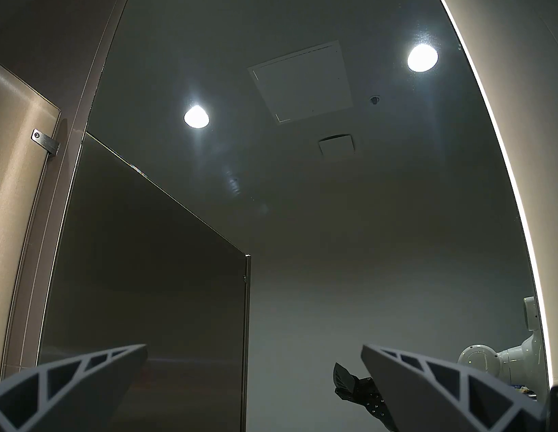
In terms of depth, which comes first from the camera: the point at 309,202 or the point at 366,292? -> the point at 366,292
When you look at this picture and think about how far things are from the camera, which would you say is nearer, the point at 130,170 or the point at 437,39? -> the point at 130,170
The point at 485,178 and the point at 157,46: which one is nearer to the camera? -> the point at 157,46
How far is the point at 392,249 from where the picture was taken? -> approximately 2.14 meters
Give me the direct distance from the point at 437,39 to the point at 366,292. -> approximately 1.50 meters
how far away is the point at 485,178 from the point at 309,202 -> approximately 1.17 meters
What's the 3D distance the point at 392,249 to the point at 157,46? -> approximately 1.82 meters
